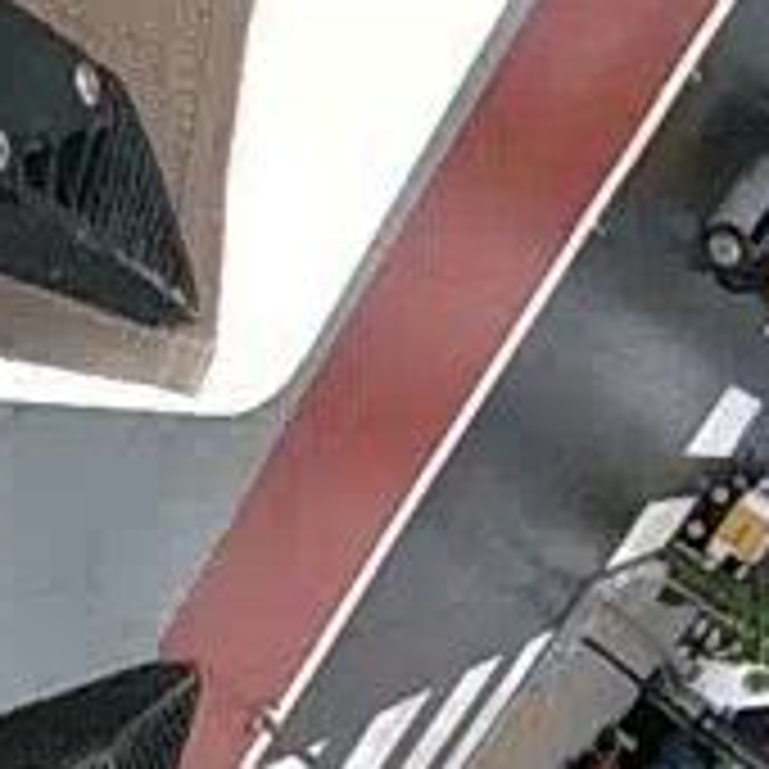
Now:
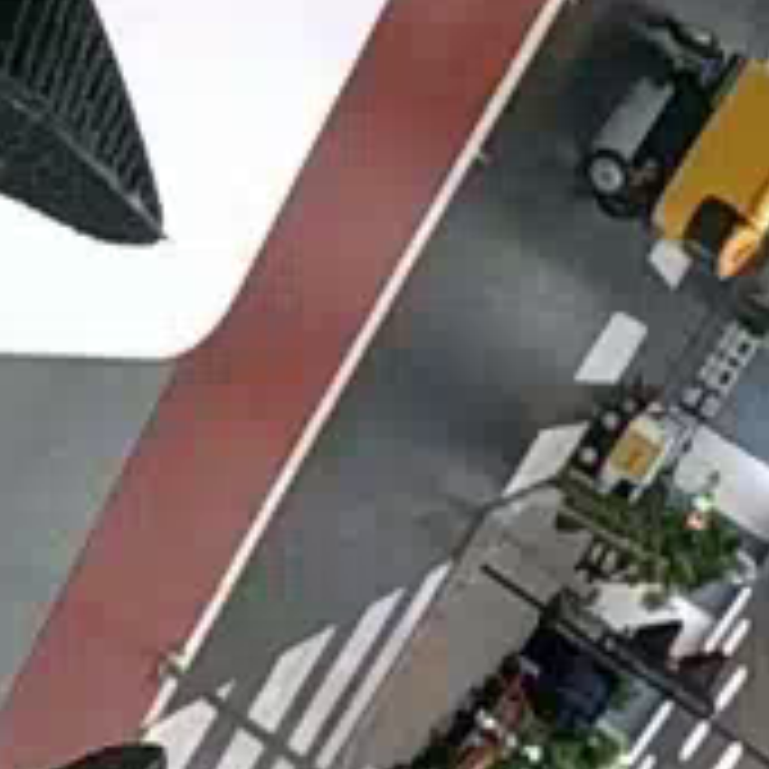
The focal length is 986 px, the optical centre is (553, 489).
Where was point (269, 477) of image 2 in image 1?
[372, 537]
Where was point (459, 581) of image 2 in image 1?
[557, 652]
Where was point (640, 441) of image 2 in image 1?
[749, 516]
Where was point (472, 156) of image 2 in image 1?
[589, 228]
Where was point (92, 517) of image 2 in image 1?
[198, 569]
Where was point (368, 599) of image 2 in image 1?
[465, 665]
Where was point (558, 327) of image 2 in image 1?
[670, 399]
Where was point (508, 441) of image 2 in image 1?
[614, 512]
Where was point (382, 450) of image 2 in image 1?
[486, 515]
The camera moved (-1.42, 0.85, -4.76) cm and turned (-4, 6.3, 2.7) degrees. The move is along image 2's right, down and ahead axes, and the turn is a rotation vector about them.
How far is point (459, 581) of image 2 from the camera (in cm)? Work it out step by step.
Match in image 1: (557, 652)
Lens distortion: small
With the camera's turn undone = (557, 652) rotated by (4, -6.3, -2.7) degrees = (455, 585)
Shift in x = 455 − 459 = -4 px, too small to triangulate
Depth ≈ 668.7 cm
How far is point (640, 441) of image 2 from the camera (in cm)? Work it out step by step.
Match in image 1: (749, 516)
Lens distortion: small
With the camera's turn undone = (749, 516) rotated by (4, -6.3, -2.7) degrees = (638, 441)
Shift in x = 638 − 640 = -2 px, too small to triangulate
Depth ≈ 861.2 cm
